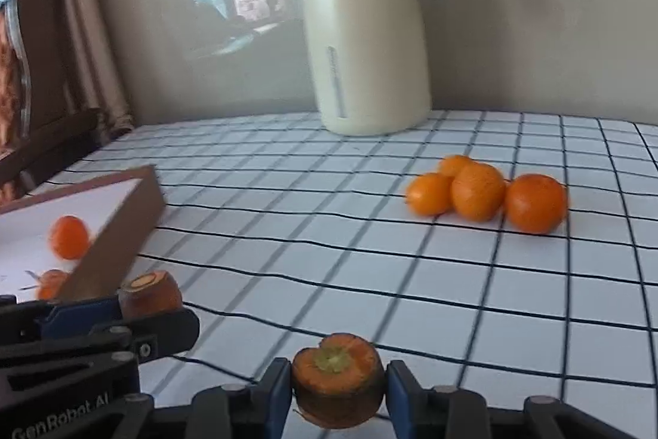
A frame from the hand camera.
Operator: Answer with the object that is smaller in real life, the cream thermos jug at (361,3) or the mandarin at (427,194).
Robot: The mandarin.
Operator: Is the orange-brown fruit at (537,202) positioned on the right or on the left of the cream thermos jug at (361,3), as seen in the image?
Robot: Right.
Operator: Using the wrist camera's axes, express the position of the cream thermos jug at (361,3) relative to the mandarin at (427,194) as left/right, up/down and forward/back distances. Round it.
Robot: Left: 4 cm; up: 21 cm; forward: 9 cm.
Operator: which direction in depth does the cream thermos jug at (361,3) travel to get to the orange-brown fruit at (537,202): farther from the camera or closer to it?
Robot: Closer.
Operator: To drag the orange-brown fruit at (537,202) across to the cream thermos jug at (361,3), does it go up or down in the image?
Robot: Up.
